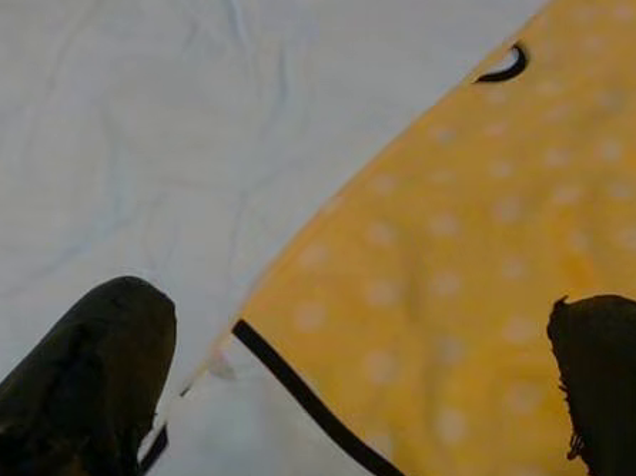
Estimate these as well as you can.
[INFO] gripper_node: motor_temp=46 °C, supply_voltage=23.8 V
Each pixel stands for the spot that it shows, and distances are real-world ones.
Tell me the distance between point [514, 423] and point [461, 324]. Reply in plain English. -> Close to 0.04m.
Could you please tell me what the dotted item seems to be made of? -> It seems to be made of fabric.
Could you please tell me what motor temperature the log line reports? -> The log line reports a motor temperature of 46 °C.
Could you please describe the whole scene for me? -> A yellow-orange item with pale dots and black edging lies on a wrinkled, pale bluish-grey surface. Two dark gripper fingers reach in from the lower left and lower right. The view is close up and somewhat blurry.
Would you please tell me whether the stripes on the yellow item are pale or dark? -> It has pale dots, not stripes.
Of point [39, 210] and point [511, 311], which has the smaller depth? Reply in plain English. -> The nearer one is point [511, 311].
